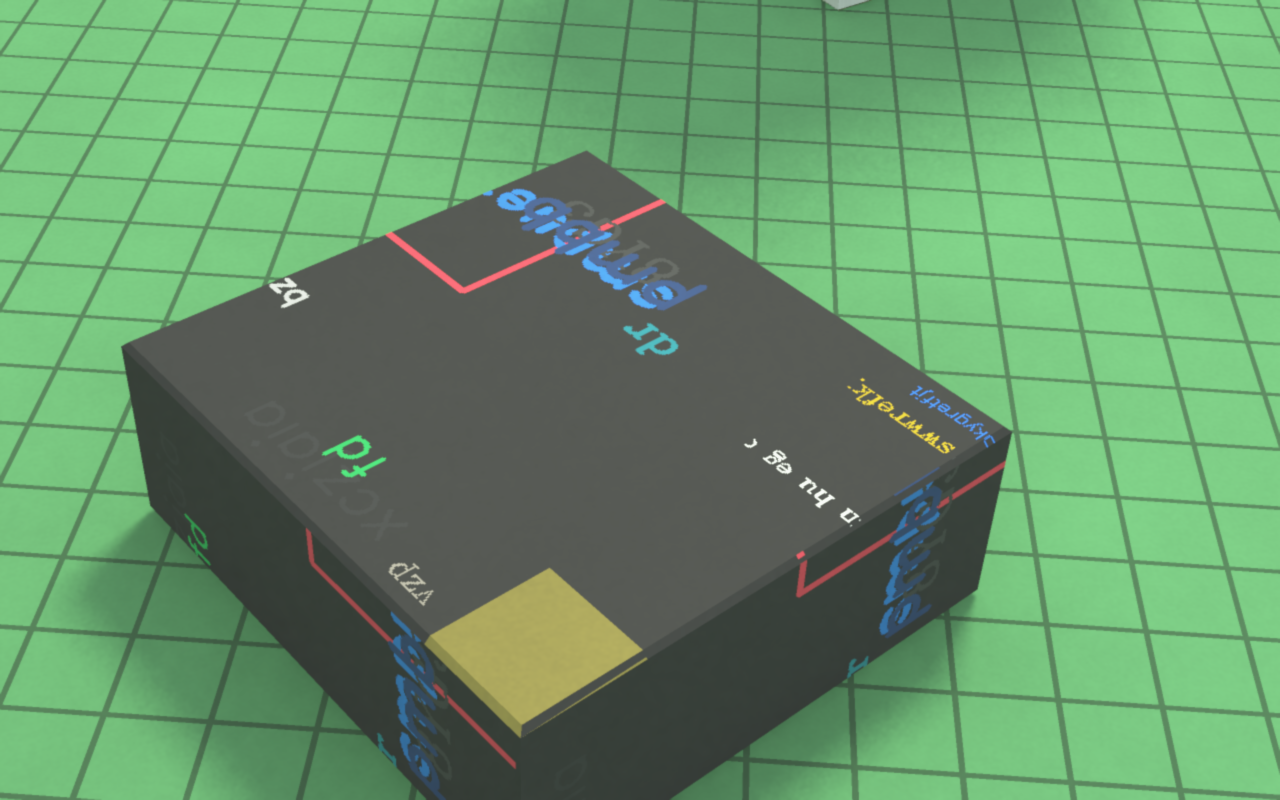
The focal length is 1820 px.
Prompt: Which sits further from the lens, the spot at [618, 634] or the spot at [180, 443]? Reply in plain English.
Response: It's the spot at [180, 443].

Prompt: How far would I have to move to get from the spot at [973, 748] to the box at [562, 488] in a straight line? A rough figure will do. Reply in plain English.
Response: 61 mm

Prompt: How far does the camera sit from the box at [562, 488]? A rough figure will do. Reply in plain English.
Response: Roughly 216 mm.

